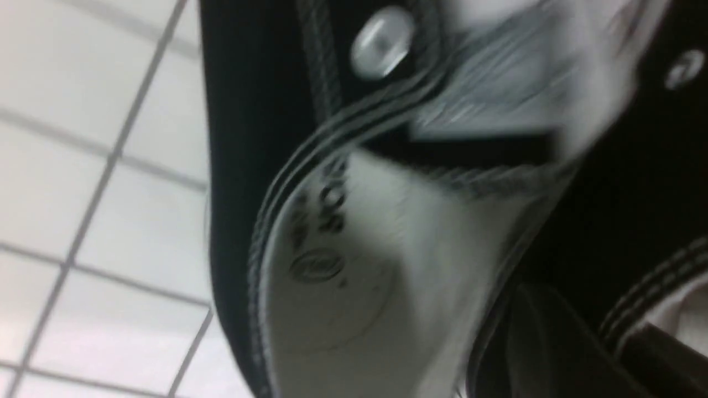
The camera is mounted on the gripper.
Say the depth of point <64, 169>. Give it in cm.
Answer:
15.0 centimeters
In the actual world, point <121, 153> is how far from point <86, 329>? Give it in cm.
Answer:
6.1 centimeters
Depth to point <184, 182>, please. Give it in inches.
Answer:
6.4 inches
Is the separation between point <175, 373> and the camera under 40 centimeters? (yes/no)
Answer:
Yes
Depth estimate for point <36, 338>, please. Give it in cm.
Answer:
16.1 centimeters
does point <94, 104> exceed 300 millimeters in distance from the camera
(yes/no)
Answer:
No
